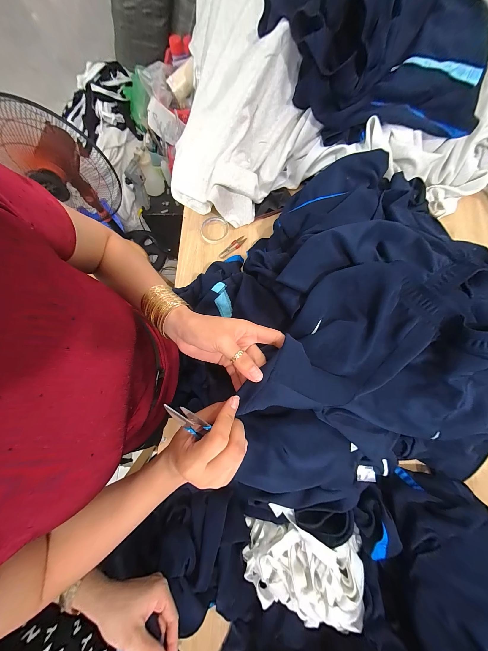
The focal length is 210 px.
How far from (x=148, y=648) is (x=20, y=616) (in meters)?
0.178

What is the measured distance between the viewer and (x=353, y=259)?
38.6 centimetres

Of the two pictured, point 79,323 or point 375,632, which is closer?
point 79,323

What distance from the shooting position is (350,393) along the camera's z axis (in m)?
0.315

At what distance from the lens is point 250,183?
0.563 meters

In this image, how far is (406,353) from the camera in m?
0.358

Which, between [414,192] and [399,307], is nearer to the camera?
[399,307]

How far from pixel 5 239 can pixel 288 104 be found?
2.346ft

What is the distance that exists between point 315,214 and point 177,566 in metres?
0.747

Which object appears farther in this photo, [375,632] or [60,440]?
[375,632]

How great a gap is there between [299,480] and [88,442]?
34.7 centimetres

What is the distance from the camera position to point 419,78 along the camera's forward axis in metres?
0.497

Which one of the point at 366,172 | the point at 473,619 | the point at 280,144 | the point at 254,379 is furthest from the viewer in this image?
the point at 280,144

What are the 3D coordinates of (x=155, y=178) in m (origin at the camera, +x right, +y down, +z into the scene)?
(-0.435, -0.721, 1.018)

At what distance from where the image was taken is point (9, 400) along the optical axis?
145 millimetres

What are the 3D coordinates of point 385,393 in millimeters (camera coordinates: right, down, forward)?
(244, 118, 359)

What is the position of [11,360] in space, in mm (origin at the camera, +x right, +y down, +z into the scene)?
(-163, 25, 146)

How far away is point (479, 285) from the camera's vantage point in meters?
0.384

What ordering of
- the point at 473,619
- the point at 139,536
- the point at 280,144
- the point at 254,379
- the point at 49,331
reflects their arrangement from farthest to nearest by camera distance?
the point at 280,144
the point at 139,536
the point at 473,619
the point at 254,379
the point at 49,331

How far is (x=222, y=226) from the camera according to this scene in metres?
0.637

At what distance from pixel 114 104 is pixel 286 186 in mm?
1304

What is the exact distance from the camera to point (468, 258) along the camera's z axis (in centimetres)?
38.5

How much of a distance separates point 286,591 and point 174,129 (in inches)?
62.24
